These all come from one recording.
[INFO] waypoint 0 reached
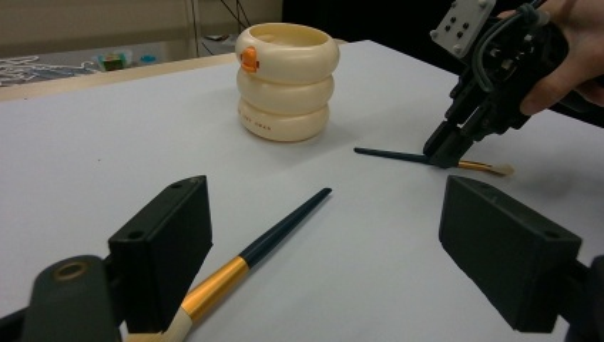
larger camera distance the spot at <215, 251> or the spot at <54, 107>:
The spot at <54, 107>
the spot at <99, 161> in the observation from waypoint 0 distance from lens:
275 millimeters
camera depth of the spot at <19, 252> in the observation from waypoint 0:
198 millimeters
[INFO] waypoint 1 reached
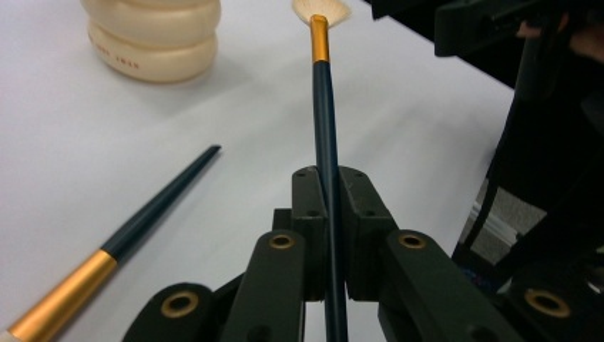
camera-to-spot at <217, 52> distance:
314 millimeters
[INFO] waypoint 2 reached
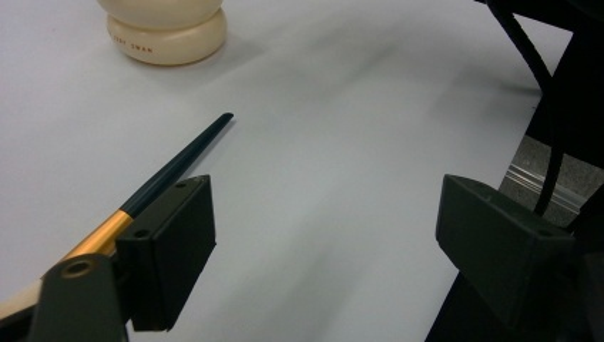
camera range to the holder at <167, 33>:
244 millimeters
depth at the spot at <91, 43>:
280 millimeters
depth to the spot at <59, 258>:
157 millimeters
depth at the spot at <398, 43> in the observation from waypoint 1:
455 millimeters
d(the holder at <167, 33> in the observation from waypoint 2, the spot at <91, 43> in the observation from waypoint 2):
93 millimeters
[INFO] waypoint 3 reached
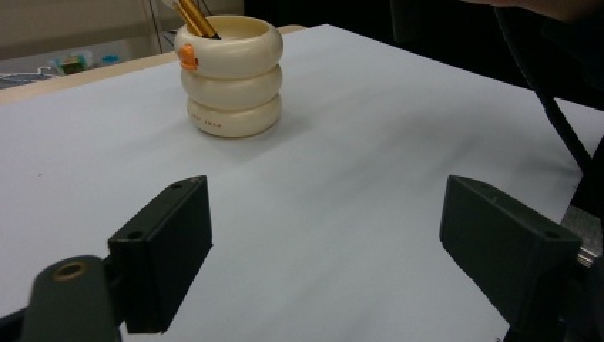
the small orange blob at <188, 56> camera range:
262 millimeters
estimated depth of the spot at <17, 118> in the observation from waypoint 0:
315 millimeters
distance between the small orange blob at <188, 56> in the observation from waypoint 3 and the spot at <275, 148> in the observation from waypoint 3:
116 millimeters
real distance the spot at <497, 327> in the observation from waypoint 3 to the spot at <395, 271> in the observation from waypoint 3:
67 millimeters
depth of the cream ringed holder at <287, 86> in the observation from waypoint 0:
283 millimeters
